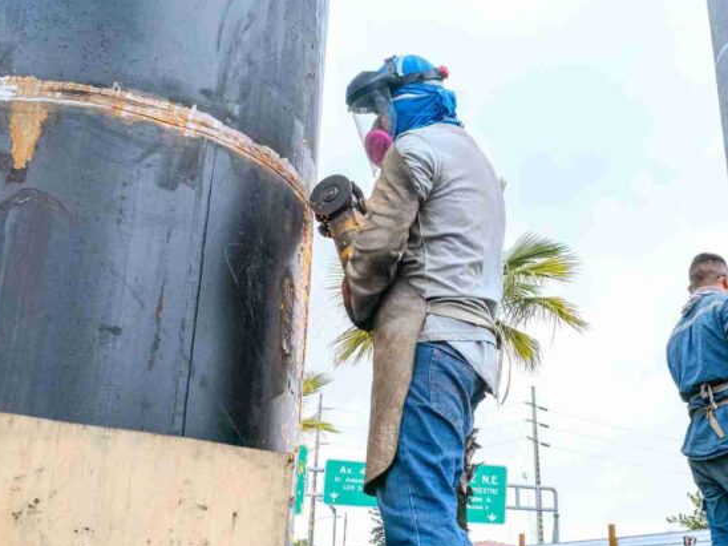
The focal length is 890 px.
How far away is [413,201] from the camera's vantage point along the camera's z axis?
2.48 metres

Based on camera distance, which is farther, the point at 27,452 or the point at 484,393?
the point at 484,393

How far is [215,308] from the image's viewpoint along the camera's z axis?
2.35 meters

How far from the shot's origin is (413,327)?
2.40m

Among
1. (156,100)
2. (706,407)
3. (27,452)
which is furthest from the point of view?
(706,407)

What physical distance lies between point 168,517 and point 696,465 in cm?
290

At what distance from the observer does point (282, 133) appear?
2656mm

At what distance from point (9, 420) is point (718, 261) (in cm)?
350

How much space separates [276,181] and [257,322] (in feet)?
1.38

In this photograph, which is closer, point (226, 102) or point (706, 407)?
point (226, 102)

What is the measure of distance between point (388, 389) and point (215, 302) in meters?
0.50

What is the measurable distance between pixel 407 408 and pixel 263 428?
1.32ft

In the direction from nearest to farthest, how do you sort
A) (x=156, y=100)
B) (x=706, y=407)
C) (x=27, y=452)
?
1. (x=27, y=452)
2. (x=156, y=100)
3. (x=706, y=407)

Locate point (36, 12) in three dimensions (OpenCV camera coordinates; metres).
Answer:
(-0.83, -0.66, 2.41)

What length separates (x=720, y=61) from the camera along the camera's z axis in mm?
6309

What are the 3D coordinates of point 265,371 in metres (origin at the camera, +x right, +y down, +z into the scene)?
(-0.26, 0.27, 2.47)

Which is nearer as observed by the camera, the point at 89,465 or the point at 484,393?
the point at 89,465

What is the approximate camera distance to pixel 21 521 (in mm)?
1913

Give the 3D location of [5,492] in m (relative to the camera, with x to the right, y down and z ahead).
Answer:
(-0.72, 0.45, 1.92)

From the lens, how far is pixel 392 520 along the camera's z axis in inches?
86.3

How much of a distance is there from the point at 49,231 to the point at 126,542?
0.75 meters

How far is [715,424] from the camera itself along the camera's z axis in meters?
3.91

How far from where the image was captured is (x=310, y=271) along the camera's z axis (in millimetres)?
2836
